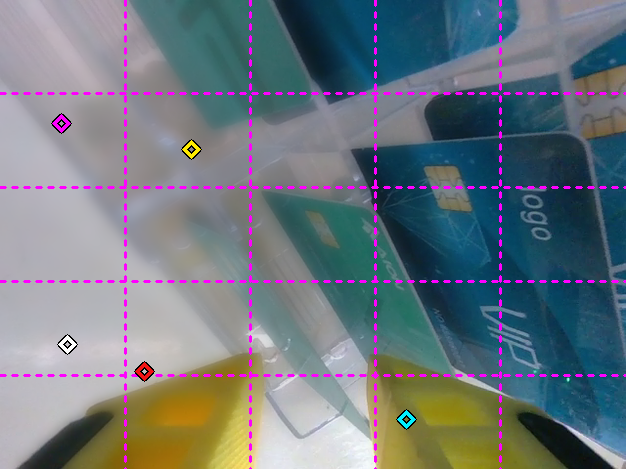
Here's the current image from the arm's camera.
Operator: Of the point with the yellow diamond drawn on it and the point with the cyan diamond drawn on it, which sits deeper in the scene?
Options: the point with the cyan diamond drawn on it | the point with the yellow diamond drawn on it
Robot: the point with the yellow diamond drawn on it
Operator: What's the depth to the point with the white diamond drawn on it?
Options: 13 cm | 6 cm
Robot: 13 cm
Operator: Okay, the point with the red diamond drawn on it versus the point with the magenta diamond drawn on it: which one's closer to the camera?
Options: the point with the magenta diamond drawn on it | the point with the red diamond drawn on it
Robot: the point with the magenta diamond drawn on it
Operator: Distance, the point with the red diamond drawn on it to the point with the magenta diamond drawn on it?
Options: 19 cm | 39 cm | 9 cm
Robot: 9 cm
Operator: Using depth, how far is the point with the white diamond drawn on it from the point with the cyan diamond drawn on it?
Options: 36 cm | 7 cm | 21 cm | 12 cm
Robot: 12 cm
